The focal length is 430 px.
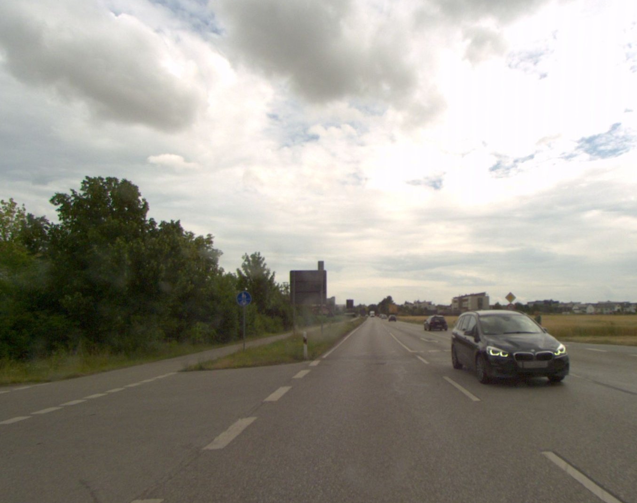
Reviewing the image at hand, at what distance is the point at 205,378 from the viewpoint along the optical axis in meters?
12.1

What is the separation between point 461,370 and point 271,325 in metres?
31.9

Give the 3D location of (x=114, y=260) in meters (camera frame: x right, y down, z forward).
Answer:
(-8.04, 0.49, 18.34)

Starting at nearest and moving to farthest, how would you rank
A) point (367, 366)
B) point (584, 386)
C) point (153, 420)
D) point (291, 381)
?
point (153, 420), point (584, 386), point (291, 381), point (367, 366)

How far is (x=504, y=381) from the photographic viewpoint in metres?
8.05

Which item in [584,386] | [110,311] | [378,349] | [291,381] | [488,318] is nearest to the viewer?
[584,386]

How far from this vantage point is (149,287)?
1982 cm

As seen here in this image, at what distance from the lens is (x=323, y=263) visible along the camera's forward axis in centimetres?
3066

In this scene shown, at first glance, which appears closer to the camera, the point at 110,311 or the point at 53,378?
the point at 53,378

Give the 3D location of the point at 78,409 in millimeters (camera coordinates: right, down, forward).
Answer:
(-4617, 3097, 8475)

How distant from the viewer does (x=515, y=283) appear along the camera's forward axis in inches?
1181

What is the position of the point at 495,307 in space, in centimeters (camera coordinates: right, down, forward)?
(1330, 411, 3042)

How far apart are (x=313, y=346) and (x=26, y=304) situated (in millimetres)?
12054

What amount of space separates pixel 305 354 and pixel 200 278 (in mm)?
14676

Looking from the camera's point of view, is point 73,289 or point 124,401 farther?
point 73,289

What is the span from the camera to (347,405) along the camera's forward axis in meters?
7.65

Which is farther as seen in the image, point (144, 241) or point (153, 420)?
point (144, 241)

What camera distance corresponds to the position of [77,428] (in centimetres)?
692

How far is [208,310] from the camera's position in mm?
28089

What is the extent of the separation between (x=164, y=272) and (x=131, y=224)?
244cm

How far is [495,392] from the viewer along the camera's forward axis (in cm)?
828

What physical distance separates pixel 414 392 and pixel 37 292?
1734cm

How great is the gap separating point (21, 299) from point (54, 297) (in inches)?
49.1
